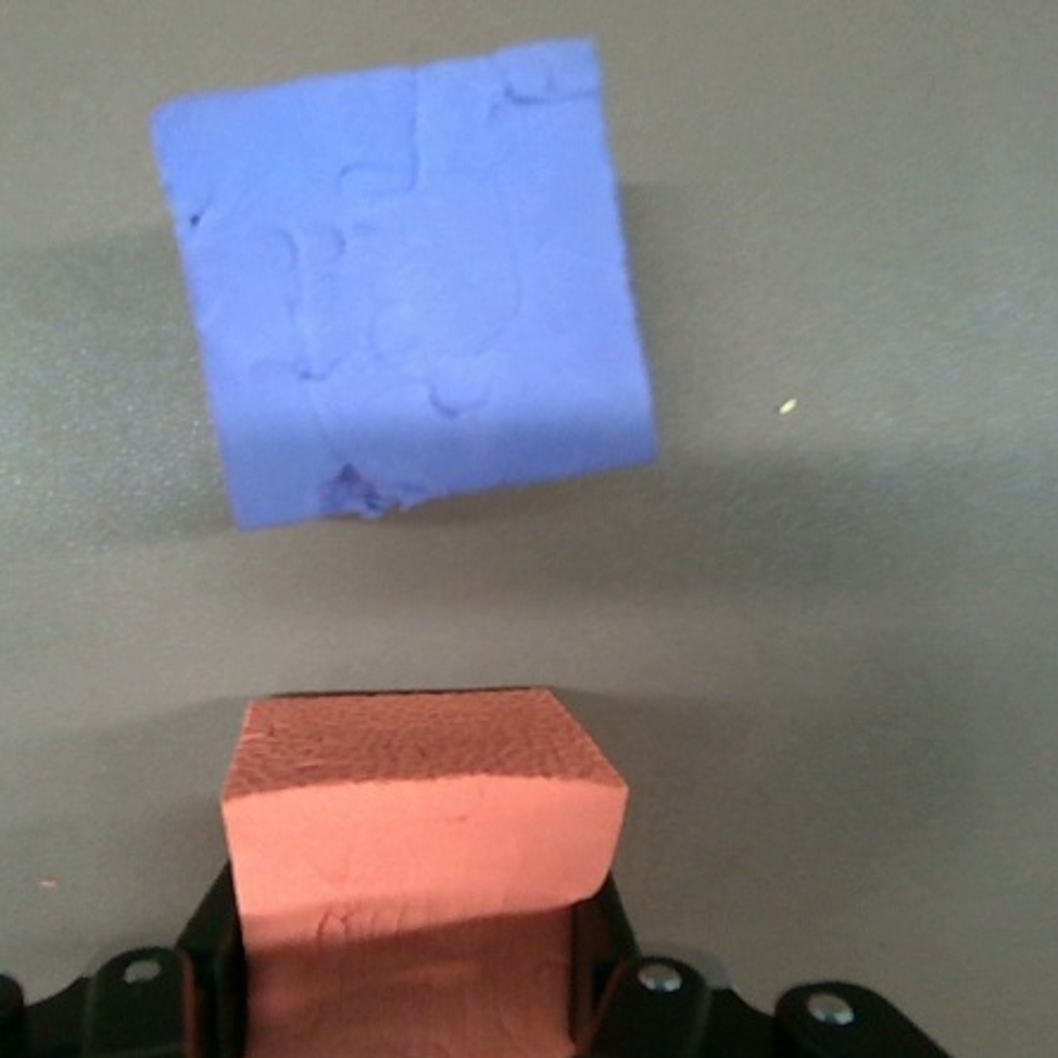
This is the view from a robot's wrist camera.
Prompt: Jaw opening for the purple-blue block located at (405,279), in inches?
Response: 2.4in

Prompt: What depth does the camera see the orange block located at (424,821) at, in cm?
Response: 13.2cm

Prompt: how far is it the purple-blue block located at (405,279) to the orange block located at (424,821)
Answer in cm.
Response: 7.6cm

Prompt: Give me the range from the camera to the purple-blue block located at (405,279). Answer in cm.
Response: 12.7cm

